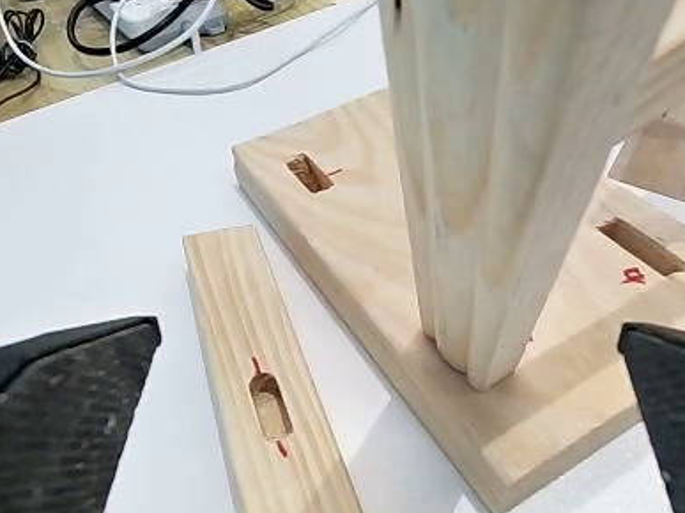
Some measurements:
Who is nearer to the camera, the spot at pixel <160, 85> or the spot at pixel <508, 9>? The spot at pixel <508, 9>.
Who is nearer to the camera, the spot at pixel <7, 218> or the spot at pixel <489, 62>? The spot at pixel <489, 62>.
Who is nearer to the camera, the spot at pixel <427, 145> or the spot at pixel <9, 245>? The spot at pixel <427, 145>.
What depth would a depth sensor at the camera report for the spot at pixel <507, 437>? 16.4 centimetres.
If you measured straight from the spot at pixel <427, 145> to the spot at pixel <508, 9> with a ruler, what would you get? 3.6 centimetres.
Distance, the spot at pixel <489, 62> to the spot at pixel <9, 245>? 31.9 centimetres.
